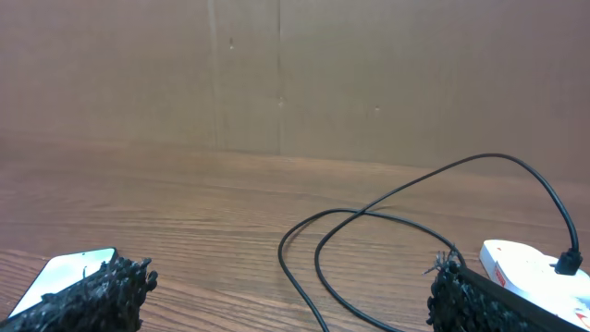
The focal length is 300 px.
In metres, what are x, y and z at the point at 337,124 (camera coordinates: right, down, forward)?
(0.085, -0.084, 0.609)

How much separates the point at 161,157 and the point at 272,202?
31.4 cm

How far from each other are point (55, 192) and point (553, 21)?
85.9 cm

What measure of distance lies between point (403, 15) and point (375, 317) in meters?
0.466

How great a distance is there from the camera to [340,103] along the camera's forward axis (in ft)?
1.934

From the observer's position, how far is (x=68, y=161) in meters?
0.637

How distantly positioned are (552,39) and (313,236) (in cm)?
48.5

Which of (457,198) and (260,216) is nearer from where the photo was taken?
(260,216)

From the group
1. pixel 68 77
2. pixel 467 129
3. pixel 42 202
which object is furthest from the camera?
pixel 68 77

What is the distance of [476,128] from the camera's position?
551mm

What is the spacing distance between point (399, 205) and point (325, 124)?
229mm

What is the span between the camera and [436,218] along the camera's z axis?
442 mm

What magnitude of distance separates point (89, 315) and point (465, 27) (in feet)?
1.953

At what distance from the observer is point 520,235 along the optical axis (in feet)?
1.331

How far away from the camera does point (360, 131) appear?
1.980 ft

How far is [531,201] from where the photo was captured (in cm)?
48.3

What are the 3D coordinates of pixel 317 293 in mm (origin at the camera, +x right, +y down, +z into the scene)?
(24, 136, 321)

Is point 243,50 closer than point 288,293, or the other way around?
point 288,293

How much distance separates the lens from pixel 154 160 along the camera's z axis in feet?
2.097

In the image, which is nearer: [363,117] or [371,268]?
[371,268]

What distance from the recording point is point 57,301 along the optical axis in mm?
63

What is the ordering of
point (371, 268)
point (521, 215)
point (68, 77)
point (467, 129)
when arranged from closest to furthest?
point (371, 268), point (521, 215), point (467, 129), point (68, 77)

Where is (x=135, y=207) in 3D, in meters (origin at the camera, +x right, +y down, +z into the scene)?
(-0.252, 0.066, 0.470)
